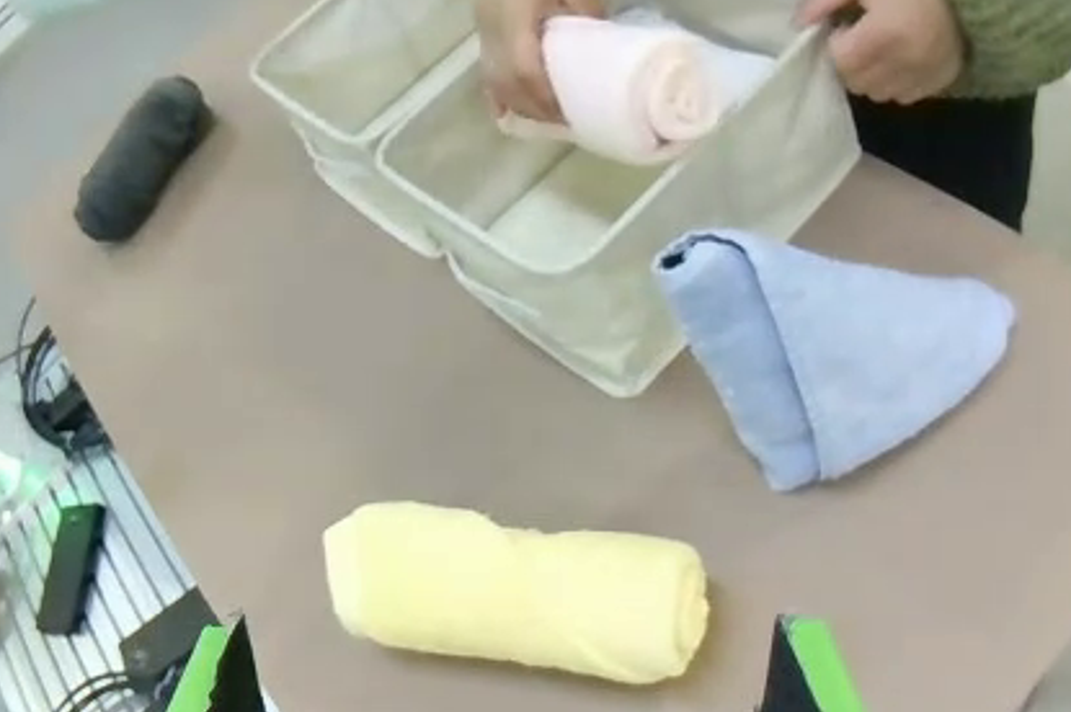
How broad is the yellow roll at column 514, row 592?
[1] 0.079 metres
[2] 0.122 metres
1
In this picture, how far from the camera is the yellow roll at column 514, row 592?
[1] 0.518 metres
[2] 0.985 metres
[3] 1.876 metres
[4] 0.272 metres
1
